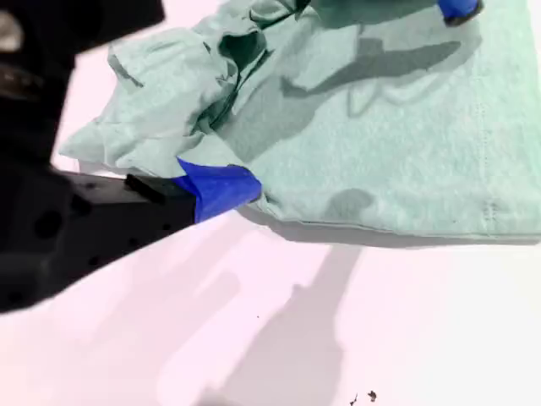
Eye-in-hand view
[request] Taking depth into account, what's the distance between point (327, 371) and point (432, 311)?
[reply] 43 mm.
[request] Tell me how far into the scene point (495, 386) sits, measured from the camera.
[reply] 109 mm.
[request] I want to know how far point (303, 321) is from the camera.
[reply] 142 mm.
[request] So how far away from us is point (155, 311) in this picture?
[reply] 176 mm.
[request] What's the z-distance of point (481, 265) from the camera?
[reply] 125 mm.
